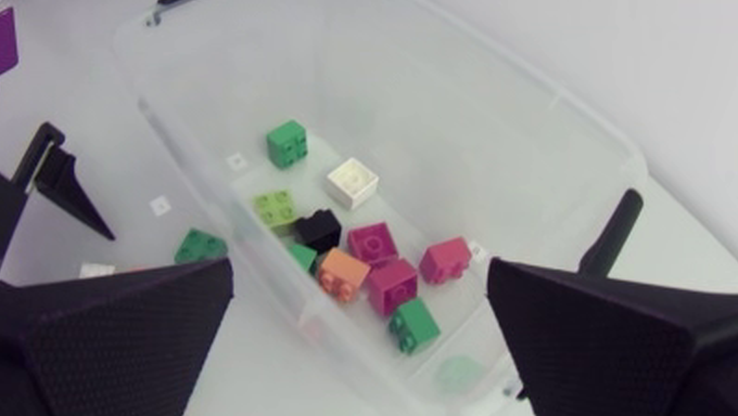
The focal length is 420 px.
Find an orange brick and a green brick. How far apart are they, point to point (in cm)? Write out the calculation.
Orange brick: at (342, 272), depth: about 29.2 cm
Green brick: at (203, 247), depth: about 30.6 cm
Offset across the image: about 11.0 cm
Depth offset = 30.6 - 29.2 = 1.4 cm
Distance = sqrt(offset across the image^2 + depth offset^2) = sqrt(11.0^2 + 1.4^2) = 11.1 cm
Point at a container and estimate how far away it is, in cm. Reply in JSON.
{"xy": [314, 45], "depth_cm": 34.3}
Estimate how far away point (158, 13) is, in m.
0.23
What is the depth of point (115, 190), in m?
0.35
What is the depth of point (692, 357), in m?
0.04
